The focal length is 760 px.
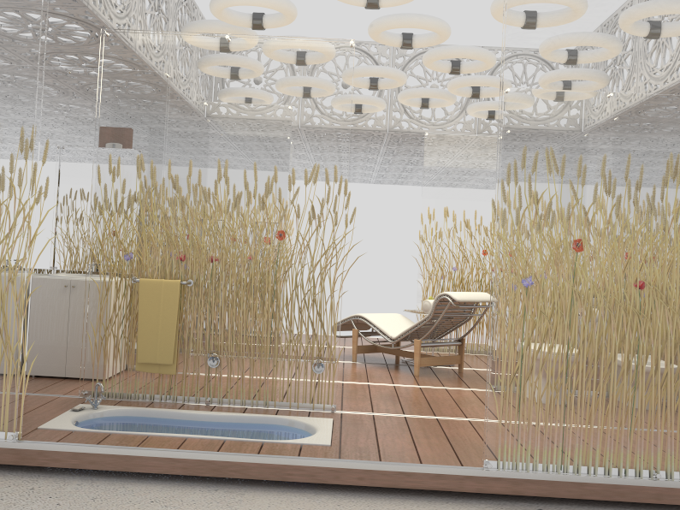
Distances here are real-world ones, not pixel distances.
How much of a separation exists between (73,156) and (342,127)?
265cm

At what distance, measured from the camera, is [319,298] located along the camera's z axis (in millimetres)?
5287

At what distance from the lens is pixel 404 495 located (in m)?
4.07

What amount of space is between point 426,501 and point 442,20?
13.1 ft

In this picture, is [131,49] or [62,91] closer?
[131,49]

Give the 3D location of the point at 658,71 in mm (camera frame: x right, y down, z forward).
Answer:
(1683, -972, 4015)

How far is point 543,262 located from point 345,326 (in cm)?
440

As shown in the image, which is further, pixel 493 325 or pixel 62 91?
pixel 62 91

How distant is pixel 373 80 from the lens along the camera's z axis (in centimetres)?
853

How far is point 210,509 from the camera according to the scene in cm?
369

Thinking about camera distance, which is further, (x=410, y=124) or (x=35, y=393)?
(x=410, y=124)

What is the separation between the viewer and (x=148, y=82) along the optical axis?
5.30m

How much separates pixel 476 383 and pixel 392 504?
312 centimetres

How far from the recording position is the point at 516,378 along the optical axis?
4024mm

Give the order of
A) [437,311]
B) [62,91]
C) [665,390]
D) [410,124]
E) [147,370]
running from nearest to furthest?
[665,390] → [147,370] → [62,91] → [437,311] → [410,124]

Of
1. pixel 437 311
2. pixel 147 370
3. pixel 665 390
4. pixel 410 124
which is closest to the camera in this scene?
pixel 665 390

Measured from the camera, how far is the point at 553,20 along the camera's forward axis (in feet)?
13.2

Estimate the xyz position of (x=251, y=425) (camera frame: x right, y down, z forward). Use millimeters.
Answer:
(-573, 1108, 4954)

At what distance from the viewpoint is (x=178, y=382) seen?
529 centimetres

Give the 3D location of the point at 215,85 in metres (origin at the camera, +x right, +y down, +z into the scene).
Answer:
(-0.87, -1.19, 5.29)

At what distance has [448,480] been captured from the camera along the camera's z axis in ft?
13.3

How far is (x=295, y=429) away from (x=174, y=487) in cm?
108

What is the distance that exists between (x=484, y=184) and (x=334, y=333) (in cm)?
435
